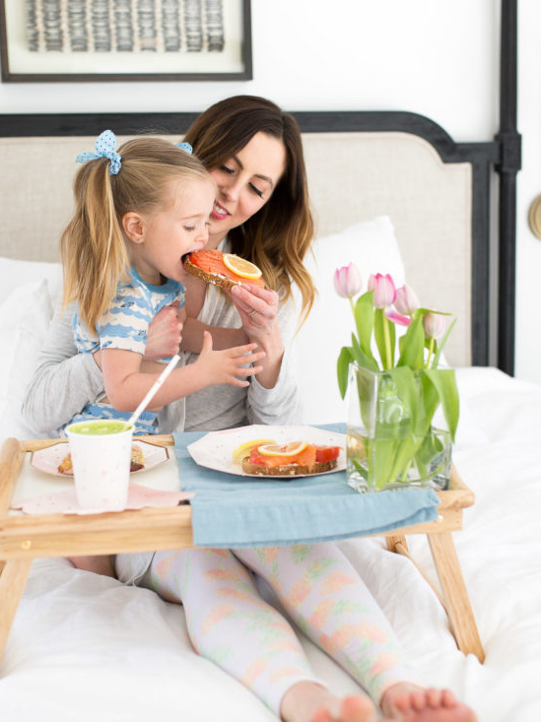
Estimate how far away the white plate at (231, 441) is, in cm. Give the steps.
Edges: (188, 451), (345, 451)
Actual span ≈ 22.8 cm
Apparent span = 345 - 188 = 157 px
Focal length ≈ 810 px
Depth = focal length * actual span / apparent span = 810 * 22.8 / 157 = 117.6 cm
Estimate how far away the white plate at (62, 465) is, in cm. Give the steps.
Edges: (30, 461), (169, 455)
Actual span ≈ 19.3 cm
Apparent span = sqrt((169 - 30)^2 + (461 - 455)^2) = 139 px
Depth = focal length * actual span / apparent span = 810 * 19.3 / 139 = 112.5 cm
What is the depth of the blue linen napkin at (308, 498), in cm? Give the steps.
Edges: (183, 490), (434, 491)
Actual span ≈ 27.9 cm
Apparent span = sqrt((434 - 183)^2 + (491 - 490)^2) = 251 px
Depth = focal length * actual span / apparent span = 810 * 27.9 / 251 = 90.0 cm
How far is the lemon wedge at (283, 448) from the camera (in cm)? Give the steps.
Edges: (257, 449), (308, 445)
Actual span ≈ 6.8 cm
Apparent span = sqrt((308 - 257)^2 + (449 - 445)^2) = 51 px
Depth = focal length * actual span / apparent span = 810 * 6.8 / 51 = 108.0 cm
